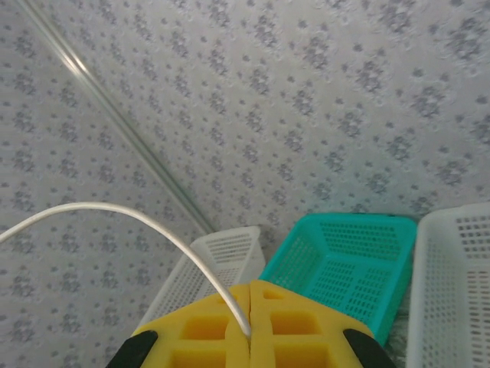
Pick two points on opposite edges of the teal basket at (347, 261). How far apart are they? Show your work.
Real span: about 25.4 cm
Edge pixels: (294, 226), (406, 287)
Span in pixels = sqrt((406 - 294)^2 + (287 - 226)^2) = 128 px
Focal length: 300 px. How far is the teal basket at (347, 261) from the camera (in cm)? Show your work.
Distance from the camera = focal length * real span / span in pixels = 300 * 25.4 / 128 = 59.5 cm
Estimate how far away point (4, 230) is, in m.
0.59
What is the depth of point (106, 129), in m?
0.77
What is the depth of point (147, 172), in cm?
83.5
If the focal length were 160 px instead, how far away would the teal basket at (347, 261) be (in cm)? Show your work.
Distance from the camera = focal length * real span / span in pixels = 160 * 25.4 / 128 = 31.8 cm
